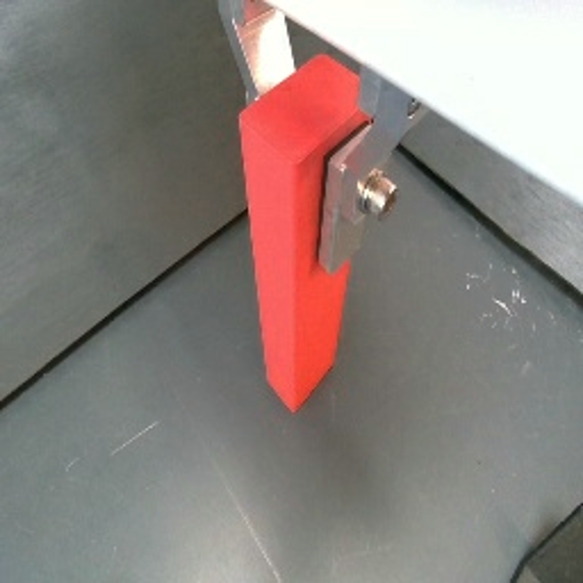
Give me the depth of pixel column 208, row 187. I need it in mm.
273 mm
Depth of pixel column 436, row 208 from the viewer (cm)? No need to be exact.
30 cm
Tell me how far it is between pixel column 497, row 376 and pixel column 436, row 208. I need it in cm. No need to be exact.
12 cm
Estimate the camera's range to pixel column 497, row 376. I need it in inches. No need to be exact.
9 in
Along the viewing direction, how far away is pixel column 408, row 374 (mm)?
238 mm
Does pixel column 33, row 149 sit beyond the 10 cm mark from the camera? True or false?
true
